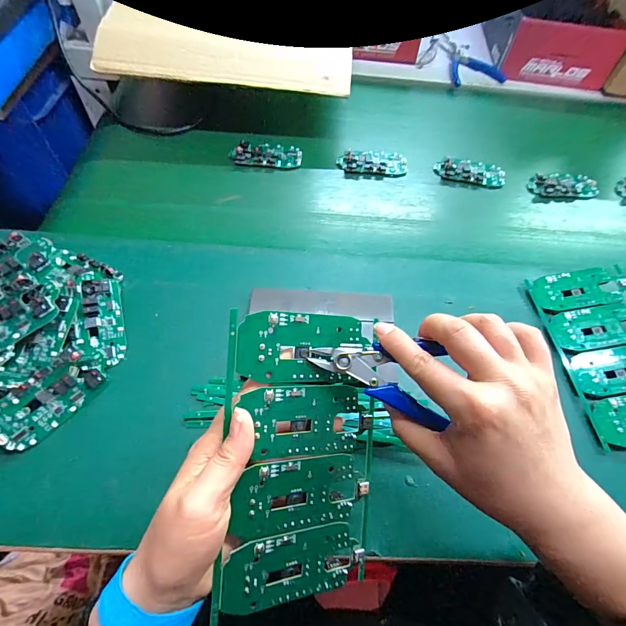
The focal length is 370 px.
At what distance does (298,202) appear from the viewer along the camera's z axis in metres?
0.48

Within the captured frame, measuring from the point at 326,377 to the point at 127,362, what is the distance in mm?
213

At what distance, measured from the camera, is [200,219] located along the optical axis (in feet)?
1.50

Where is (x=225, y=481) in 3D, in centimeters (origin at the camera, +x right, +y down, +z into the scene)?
(-4.8, 9.2, 20.2)

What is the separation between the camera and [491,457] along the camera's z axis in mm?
187

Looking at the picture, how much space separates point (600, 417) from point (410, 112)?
517mm

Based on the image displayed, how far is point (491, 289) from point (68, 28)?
740 millimetres

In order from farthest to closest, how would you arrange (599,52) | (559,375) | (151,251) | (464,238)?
(599,52) > (464,238) > (151,251) > (559,375)

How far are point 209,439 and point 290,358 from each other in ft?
0.23

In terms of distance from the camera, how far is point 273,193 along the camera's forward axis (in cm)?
48.6

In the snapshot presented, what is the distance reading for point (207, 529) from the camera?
0.20m

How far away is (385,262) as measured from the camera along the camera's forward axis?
0.43 metres

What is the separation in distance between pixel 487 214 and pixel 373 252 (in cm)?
17.9

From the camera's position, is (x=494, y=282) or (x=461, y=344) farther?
(x=494, y=282)

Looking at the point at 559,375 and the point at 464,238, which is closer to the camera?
the point at 559,375

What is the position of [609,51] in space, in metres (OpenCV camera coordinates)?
(0.468, -0.413, 0.577)

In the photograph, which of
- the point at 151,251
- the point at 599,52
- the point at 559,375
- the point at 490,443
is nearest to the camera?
the point at 490,443

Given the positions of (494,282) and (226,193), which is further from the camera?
(226,193)

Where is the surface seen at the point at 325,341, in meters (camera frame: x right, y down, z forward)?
(0.009, 0.019, 0.251)

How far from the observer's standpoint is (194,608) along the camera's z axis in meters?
0.22

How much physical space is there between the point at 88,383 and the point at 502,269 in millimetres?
455

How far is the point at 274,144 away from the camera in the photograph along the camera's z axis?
0.53 m

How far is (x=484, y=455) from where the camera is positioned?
0.19 meters
